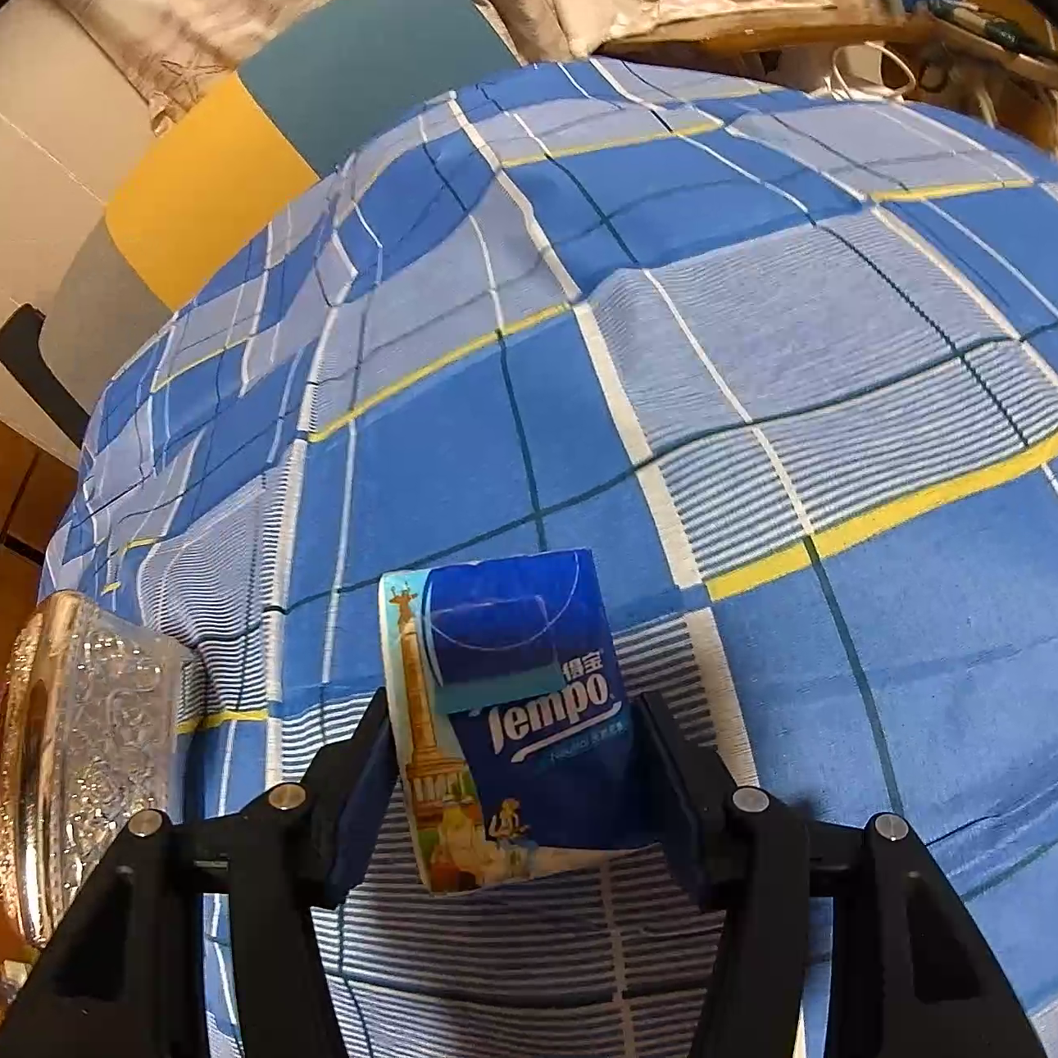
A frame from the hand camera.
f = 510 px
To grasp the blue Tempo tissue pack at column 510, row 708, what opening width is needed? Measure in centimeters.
~4.7 cm
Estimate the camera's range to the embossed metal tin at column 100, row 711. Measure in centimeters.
~16.1 cm
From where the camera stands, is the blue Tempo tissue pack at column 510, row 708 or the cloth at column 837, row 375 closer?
the blue Tempo tissue pack
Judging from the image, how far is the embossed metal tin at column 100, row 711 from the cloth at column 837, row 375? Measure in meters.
~0.326 m
